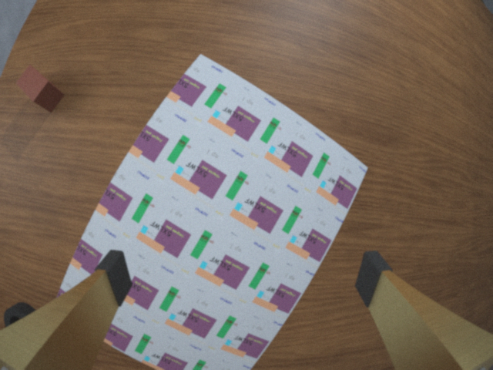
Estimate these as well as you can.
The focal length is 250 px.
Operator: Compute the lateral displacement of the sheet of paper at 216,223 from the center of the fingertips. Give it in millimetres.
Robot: 24 left
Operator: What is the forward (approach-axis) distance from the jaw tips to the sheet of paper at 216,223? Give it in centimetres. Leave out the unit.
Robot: 10.9
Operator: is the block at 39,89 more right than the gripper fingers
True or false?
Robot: false
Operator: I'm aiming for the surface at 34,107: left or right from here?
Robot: left
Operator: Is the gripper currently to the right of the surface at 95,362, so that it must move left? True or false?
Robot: true
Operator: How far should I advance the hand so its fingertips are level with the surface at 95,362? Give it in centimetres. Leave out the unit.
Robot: 3.1
